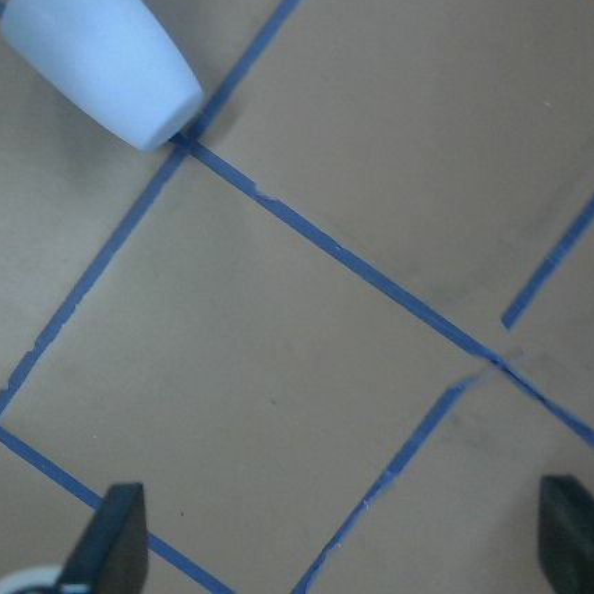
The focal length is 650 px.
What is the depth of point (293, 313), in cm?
43.7
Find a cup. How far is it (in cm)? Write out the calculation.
Position in the image: (74, 18)
Endpoints: (63, 92), (147, 9)
Span in the image = sqrt((147 - 63)^2 + (92 - 9)^2) = 118 px
True span ≈ 6.9 cm
Distance = focal length * true span / span in the image = 650 * 6.9 / 118 = 38.0 cm
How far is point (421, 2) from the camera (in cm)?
42.3
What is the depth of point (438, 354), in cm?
43.5
